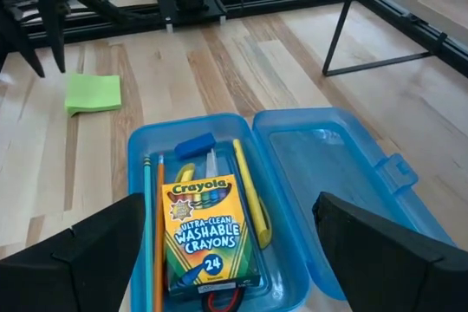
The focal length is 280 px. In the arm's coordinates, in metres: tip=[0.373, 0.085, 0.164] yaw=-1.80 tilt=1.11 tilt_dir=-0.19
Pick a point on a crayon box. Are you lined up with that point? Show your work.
Crayon box: at (206, 230)
Spot straight below the gripper: below the picture
Offset right in the picture ≈ -0.020 m
Offset up in the picture ≈ 0.058 m
Picture right, in the arm's axes = (cos(yaw), sin(yaw)) = (cos(-1.80), sin(-1.80)) = (-0.227, -0.974)
Picture up, in the arm's axes = (-sin(yaw), cos(yaw)) = (0.974, -0.227)
Move = offset right × picture right + offset up × picture up = -0.020 × (-0.227, -0.974) + 0.058 × (0.974, -0.227) = (0.061, 0.006) m
New position = tip + move = (0.373, 0.085) + (0.061, 0.006) = (0.434, 0.091) m
Length of the move = √(0.061² + 0.006²) = 0.061 m
Lined up (within 0.02 m)? 0.061 ≥ 0.02, so no
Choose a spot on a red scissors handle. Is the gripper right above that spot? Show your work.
Red scissors handle: at (219, 299)
Spot straight below the gripper: below the picture
Offset right in the picture ≈ -0.011 m
Offset up in the picture ≈ 0.013 m
Picture right, in the arm's axes = (cos(yaw), sin(yaw)) = (cos(-1.80), sin(-1.80)) = (-0.227, -0.974)
Picture up, in the arm's axes = (-sin(yaw), cos(yaw)) = (0.974, -0.227)
Move = offset right × picture right + offset up × picture up = -0.011 × (-0.227, -0.974) + 0.013 × (0.974, -0.227) = (0.015, 0.008) m
New position = tip + move = (0.373, 0.085) + (0.015, 0.008) = (0.388, 0.093) m
Length of the move = √(0.015² + 0.008²) = 0.017 m
Lined up (within 0.02 m)? 0.017 < 0.02, so yes
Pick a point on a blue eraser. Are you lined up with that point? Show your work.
Blue eraser: at (196, 145)
Spot straight below the gripper: below the picture
Offset right in the picture ≈ -0.034 m
Offset up in the picture ≈ 0.184 m
Picture right, in the arm's axes = (cos(yaw), sin(yaw)) = (cos(-1.80), sin(-1.80)) = (-0.227, -0.974)
Picture up, in the arm's axes = (-sin(yaw), cos(yaw)) = (0.974, -0.227)
Move = offset right × picture right + offset up × picture up = -0.034 × (-0.227, -0.974) + 0.184 × (0.974, -0.227) = (0.187, -0.009) m
New position = tip + move = (0.373, 0.085) + (0.187, -0.009) = (0.560, 0.076) m
Length of the move = √(0.187² + (-0.009)²) = 0.187 m
Lined up (within 0.02 m)? 0.187 ≥ 0.02, so no
